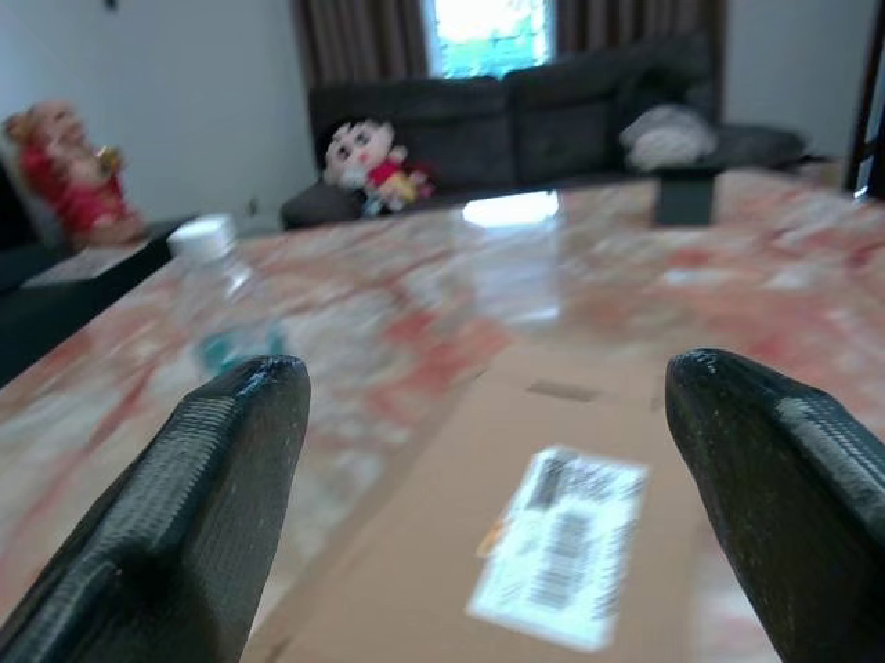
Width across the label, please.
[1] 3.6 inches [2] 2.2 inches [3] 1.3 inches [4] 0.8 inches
2

